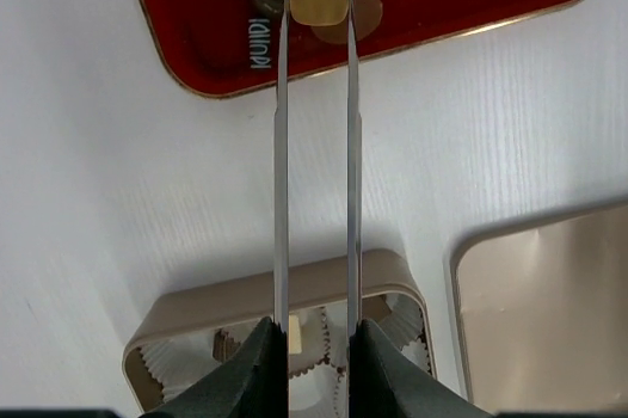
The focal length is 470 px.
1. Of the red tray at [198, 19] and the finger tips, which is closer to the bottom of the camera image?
the finger tips
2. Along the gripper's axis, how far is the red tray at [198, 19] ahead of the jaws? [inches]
7.5
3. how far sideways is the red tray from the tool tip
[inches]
left: 2.6
